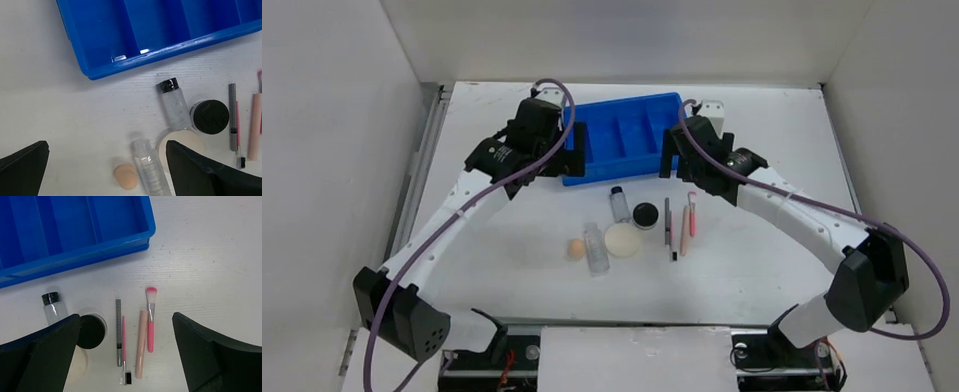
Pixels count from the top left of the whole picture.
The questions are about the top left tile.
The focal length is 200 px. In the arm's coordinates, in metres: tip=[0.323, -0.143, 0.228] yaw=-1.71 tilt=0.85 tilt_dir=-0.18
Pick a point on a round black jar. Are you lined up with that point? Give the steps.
Round black jar: pixel (209, 116)
Where the gripper would land if lowered vertically: (103, 127)
Offset right in the image ≈ 0.186 m
Offset up in the image ≈ 0.019 m
Image right, in the arm's axes = (cos(yaw), sin(yaw)) = (cos(-1.71), sin(-1.71)) = (-0.139, -0.990)
Image up, in the arm's axes = (-sin(yaw), cos(yaw)) = (0.990, -0.139)
Move = offset right · image right + offset up · image up = 0.186 · (-0.139, -0.990) + 0.019 · (0.990, -0.139) = (-0.007, -0.187) m
Goal = tip + move = (0.323, -0.143) + (-0.007, -0.187) = (0.316, -0.330) m
Distance to move = √((-0.007)² + (-0.187)²) = 0.187 m
Lined up (within 0.02 m)? 0.187 ≥ 0.02, so no
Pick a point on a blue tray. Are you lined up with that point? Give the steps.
Blue tray: pixel (168, 53)
Where the gripper would land if lowered vertically: (103, 127)
Offset right in the image ≈ 0.090 m
Offset up in the image ≈ 0.110 m
Image right, in the arm's axes = (cos(yaw), sin(yaw)) = (cos(-1.71), sin(-1.71)) = (-0.139, -0.990)
Image up, in the arm's axes = (-sin(yaw), cos(yaw)) = (0.990, -0.139)
Move = offset right · image right + offset up · image up = 0.090 · (-0.139, -0.990) + 0.110 · (0.990, -0.139) = (0.096, -0.104) m
Goal = tip + move = (0.323, -0.143) + (0.096, -0.104) = (0.419, -0.247) m
Distance to move = √(0.096² + (-0.104)²) = 0.142 m
Lined up (within 0.02 m)? 0.142 ≥ 0.02, so no
